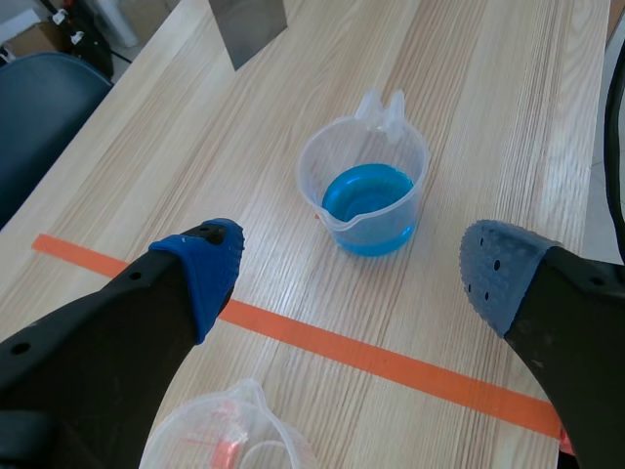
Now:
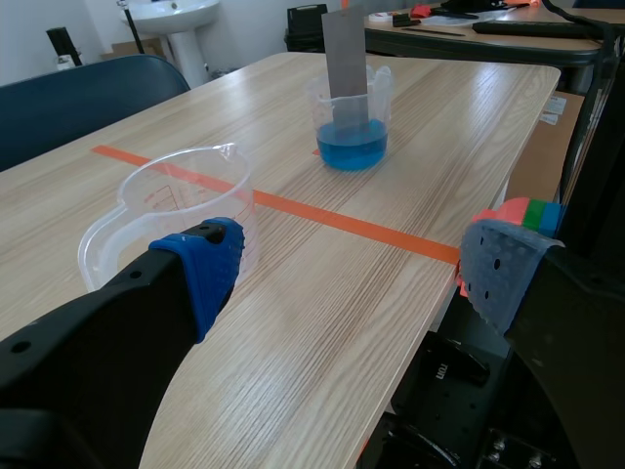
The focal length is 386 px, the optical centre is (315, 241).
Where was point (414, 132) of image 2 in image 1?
[439, 145]
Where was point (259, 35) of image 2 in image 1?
out of view
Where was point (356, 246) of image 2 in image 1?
[426, 416]
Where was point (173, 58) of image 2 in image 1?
out of view
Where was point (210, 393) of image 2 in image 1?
out of view
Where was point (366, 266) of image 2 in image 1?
[448, 454]
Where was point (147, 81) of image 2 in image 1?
[54, 94]
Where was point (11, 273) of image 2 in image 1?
out of view
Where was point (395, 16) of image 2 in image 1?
out of view
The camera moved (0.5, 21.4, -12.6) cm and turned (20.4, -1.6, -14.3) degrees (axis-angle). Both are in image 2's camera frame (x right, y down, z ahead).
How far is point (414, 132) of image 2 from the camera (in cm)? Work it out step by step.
Match in image 1: (439, 145)
Lens distortion: small
Without the rotation = (439, 145) rotated by (-20.4, 1.6, 14.3) degrees = (452, 318)
Disparity in y = 318 - 132 = 186 px
Pixels from centre = 318 - 241 = 77 px
Depth = (focal length · move down - pixels from centre · move ahead) / disparity = (386 · 21.4 - 77 · (-12.6)) / 186 = (8260.4 - (-970.2)) / 186 = 9230.6 / 186 = 49.6 cm
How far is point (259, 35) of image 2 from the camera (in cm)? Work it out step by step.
Match in image 1: out of view, so can't triangulate
Depth by eye ≈ 255.5 cm
